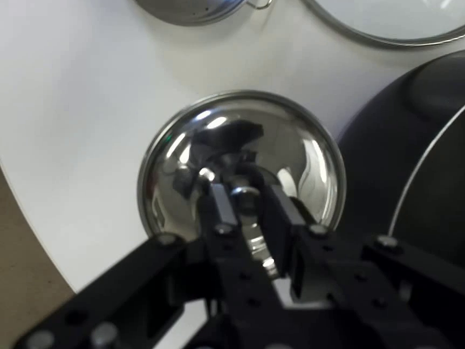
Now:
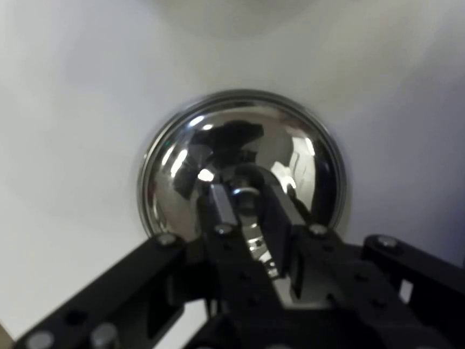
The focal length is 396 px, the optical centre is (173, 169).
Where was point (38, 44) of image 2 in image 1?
[82, 47]
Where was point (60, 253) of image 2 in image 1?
[82, 183]
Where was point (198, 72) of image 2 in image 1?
[176, 69]
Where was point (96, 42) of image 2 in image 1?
[116, 48]
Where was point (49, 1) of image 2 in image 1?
[91, 23]
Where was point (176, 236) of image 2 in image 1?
on the gripper
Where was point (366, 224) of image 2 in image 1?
hidden
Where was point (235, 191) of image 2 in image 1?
moved
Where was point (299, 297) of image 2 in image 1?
on the gripper
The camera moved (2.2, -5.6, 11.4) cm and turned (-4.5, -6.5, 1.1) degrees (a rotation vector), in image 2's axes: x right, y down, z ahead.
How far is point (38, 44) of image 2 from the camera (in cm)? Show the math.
Match in image 1: (82, 47)
Lens distortion: small
With the camera's turn undone = (82, 47) rotated by (4.5, 6.5, -1.1) degrees = (124, 16)
Disparity in x = 124 − 38 = 86 px
Pixels from centre = 124 − 173 = -49 px
Depth = (focal length × move right − pixels from centre × move ahead) ÷ disparity = (396 × 2.2 − (-49) × 11.4) ÷ 86 = (871.2 − (-558.6)) ÷ 86 = 1429.8 ÷ 86 = 16.6 cm
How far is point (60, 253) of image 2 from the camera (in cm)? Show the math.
Match in image 1: (82, 183)
Lens distortion: small
With the camera's turn undone = (82, 183) rotated by (4.5, 6.5, -1.1) degrees = (128, 153)
Disparity in y = 153 − 253 = -100 px
Pixels from centre = 153 − 169 = -16 px
Depth = (focal length × move down − pixels from centre × move ahead) ÷ disparity = (396 × (-5.6) − (-16) × 11.4) ÷ (-100) = (-2217.6 − (-182.4)) ÷ (-100) = -2035.2 ÷ (-100) = 20.4 cm
